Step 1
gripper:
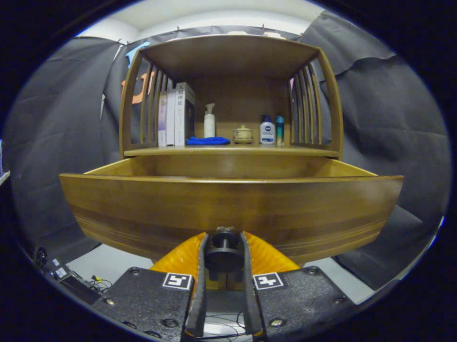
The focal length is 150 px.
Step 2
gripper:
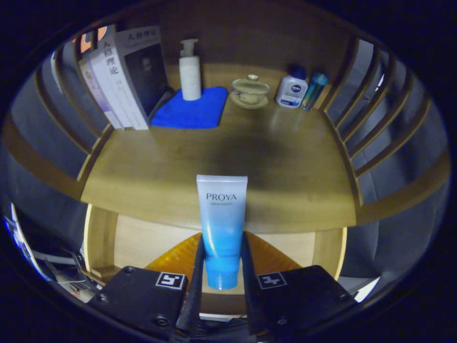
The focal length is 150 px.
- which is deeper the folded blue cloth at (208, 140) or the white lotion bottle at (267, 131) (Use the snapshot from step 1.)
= white lotion bottle
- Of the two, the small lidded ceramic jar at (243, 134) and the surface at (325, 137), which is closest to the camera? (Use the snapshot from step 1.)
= small lidded ceramic jar at (243, 134)
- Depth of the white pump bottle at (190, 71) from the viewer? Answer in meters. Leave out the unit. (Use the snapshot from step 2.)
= 0.244
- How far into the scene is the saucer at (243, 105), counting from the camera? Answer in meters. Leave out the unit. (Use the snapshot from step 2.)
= 0.314
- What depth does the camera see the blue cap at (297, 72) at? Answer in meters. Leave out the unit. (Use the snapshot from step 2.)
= 0.242
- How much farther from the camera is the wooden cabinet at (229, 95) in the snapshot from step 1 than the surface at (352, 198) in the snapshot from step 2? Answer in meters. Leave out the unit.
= 0.385
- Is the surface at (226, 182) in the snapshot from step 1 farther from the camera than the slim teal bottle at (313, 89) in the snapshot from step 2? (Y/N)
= N.
